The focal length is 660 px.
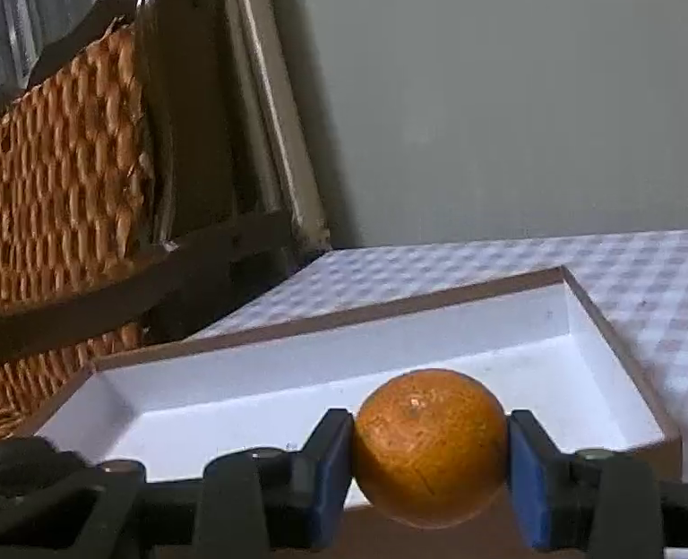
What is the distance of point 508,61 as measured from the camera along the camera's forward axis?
629mm

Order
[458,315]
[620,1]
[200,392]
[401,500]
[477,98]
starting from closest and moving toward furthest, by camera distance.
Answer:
[401,500] < [458,315] < [200,392] < [620,1] < [477,98]

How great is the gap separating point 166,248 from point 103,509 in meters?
0.642

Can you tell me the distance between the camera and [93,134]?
0.805 m

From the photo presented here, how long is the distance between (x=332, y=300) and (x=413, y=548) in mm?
407

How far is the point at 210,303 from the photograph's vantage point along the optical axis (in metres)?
0.745

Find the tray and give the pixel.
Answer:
(590, 327)

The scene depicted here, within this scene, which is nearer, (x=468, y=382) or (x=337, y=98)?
(x=468, y=382)

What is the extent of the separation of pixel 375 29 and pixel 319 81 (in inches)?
4.30

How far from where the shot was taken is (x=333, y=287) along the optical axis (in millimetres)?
659

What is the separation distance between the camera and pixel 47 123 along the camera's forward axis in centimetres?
90.8

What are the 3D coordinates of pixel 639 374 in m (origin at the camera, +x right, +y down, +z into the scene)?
(0.118, 0.039, 0.249)

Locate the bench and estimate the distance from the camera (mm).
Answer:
(36, 196), 946 mm

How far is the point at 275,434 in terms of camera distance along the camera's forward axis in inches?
14.70

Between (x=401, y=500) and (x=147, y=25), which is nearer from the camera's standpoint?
(x=401, y=500)

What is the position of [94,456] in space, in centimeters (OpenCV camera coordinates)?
(-16.1, 11.2, 39.7)

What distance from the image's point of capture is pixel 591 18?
1.832ft

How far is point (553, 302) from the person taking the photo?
0.389 metres

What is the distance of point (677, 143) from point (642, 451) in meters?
0.448
